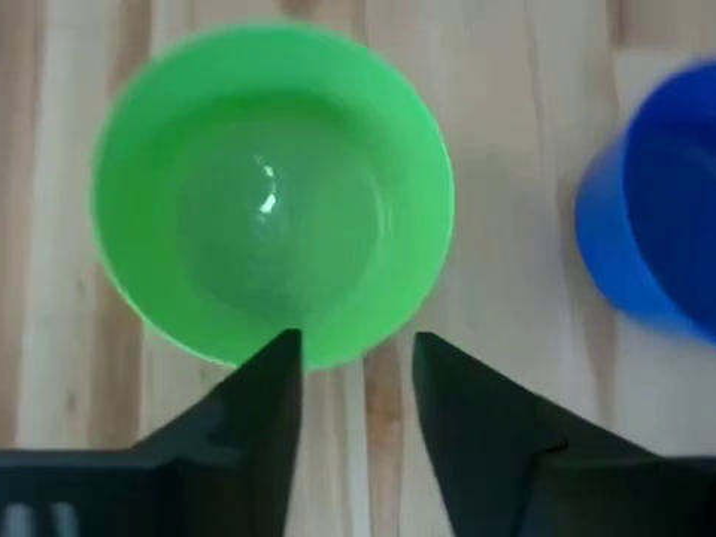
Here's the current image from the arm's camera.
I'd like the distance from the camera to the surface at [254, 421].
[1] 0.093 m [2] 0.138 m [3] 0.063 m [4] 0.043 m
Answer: [3] 0.063 m
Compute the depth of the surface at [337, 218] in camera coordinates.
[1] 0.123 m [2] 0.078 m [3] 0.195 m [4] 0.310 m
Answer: [3] 0.195 m
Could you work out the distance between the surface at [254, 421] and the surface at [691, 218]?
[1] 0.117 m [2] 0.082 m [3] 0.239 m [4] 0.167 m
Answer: [3] 0.239 m
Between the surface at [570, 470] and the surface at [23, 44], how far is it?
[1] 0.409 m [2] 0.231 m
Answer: [2] 0.231 m
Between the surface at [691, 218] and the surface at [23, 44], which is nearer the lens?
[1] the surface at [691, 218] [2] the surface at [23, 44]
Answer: [2] the surface at [23, 44]
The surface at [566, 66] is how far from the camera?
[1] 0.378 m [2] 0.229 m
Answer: [2] 0.229 m
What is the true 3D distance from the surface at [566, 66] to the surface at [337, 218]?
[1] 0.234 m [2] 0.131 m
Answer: [2] 0.131 m
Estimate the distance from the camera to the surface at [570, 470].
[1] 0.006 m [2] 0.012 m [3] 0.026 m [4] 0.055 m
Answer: [4] 0.055 m
